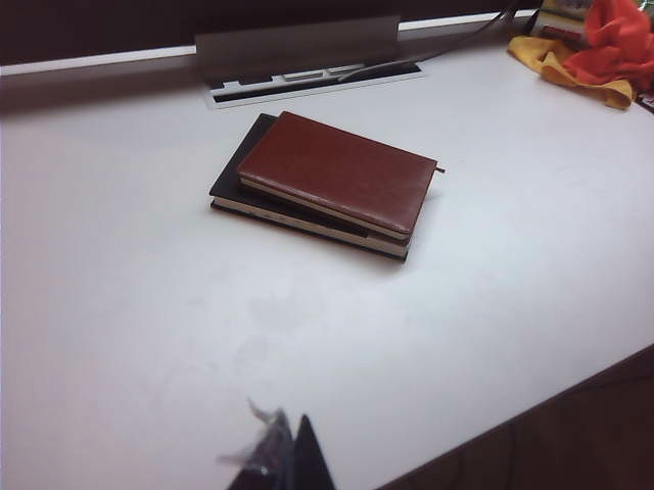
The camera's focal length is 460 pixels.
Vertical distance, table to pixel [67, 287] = 0.000 meters
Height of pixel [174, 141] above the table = 0.000 meters
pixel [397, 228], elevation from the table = 0.046 meters
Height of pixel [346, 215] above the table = 0.040 meters
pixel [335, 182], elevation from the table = 0.046 meters
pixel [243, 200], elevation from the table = 0.023 meters
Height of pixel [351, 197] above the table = 0.047 meters
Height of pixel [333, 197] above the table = 0.047 meters
